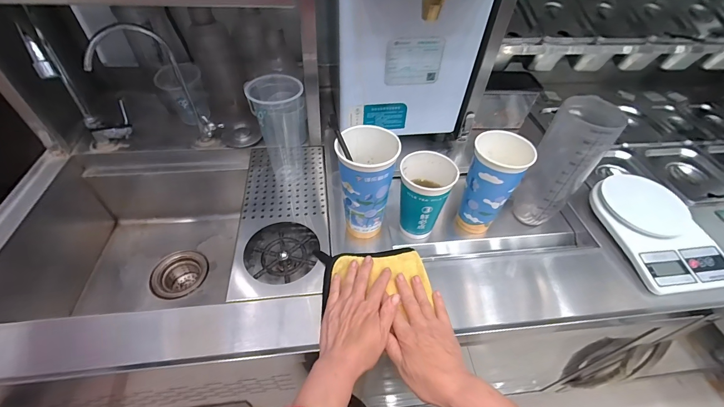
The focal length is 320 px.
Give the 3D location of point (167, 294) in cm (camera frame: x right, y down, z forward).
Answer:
(-38.8, 18.2, 64.0)

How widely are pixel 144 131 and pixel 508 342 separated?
113.2cm

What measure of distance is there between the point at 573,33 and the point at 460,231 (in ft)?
1.455

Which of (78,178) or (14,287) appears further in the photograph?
(78,178)

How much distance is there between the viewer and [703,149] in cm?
69.1

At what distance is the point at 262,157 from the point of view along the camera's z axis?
25.38 inches

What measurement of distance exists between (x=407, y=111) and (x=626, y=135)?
0.561 meters

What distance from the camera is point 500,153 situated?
1.688ft

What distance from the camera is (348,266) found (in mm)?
475

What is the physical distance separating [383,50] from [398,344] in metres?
0.450

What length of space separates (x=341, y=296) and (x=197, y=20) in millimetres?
566

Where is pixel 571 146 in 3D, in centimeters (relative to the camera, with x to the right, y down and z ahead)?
(30.0, -8.2, 46.1)

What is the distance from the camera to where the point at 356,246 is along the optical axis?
21.34 inches

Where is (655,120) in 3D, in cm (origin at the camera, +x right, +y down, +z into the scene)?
(70.6, -19.9, 77.3)

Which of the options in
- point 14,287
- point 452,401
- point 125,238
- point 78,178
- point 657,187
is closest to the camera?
point 452,401

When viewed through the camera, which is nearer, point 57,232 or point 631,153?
point 57,232

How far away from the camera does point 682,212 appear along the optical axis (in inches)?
21.34

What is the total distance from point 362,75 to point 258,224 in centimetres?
31.5

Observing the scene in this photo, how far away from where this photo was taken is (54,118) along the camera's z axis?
0.582 meters

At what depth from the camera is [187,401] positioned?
1.724 feet

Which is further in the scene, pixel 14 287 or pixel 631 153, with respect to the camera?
pixel 631 153

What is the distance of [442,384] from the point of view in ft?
1.127

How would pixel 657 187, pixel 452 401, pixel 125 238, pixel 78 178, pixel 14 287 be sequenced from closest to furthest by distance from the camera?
pixel 452 401, pixel 14 287, pixel 657 187, pixel 78 178, pixel 125 238
